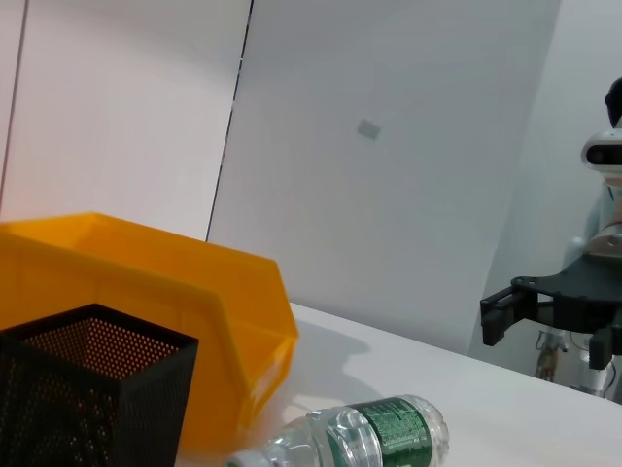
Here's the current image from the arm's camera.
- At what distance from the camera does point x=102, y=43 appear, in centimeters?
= 55.7
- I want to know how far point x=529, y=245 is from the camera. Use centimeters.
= 245.6
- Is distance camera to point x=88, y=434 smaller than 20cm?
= No
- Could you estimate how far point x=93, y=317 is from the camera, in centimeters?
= 34.6
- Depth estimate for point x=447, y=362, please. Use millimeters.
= 740
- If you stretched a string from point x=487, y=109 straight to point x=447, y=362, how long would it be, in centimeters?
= 33.3
